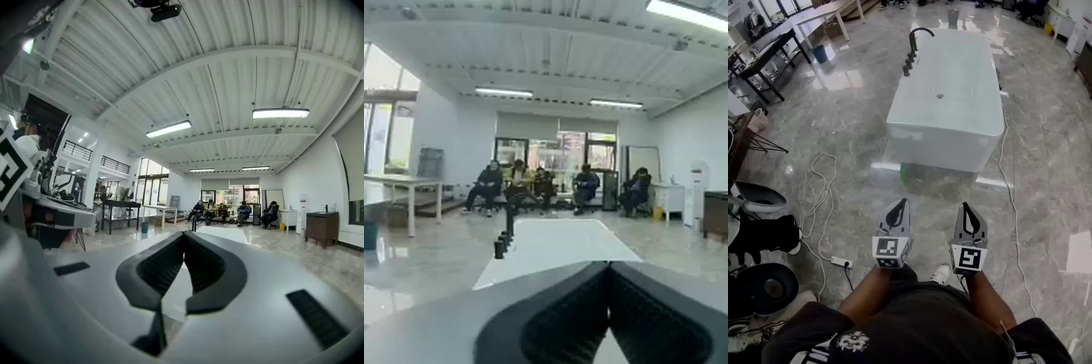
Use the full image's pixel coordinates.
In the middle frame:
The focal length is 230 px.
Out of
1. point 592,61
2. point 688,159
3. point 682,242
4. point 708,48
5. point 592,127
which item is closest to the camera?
point 708,48

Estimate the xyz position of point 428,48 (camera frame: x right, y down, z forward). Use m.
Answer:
(-2.304, -2.347, 3.858)

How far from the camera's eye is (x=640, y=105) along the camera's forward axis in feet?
16.310

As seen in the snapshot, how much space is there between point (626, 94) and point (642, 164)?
197.0 centimetres

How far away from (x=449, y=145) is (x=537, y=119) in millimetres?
2450

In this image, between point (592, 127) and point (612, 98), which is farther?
point (592, 127)

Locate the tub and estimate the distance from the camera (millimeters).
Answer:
(557,239), 1727 millimeters

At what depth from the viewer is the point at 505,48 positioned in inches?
145.38

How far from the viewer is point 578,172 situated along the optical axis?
6.077m

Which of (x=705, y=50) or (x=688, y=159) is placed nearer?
(x=705, y=50)

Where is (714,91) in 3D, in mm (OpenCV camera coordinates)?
(3381, -1789, 3673)

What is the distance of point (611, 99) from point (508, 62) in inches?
96.70

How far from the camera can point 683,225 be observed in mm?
4426

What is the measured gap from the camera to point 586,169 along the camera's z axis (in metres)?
5.985

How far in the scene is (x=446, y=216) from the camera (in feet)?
16.337

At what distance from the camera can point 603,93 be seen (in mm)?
5005

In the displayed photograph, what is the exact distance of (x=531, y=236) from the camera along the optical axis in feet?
5.952

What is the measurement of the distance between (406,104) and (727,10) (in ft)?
25.546
